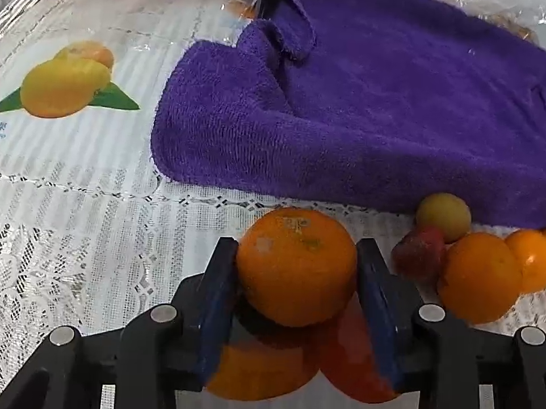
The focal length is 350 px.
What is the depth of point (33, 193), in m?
0.117
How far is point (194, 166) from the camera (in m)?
0.136
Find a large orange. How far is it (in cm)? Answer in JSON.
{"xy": [297, 257], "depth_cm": 9.9}
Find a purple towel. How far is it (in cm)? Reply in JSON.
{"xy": [366, 91], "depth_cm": 20.7}
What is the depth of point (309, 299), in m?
0.097
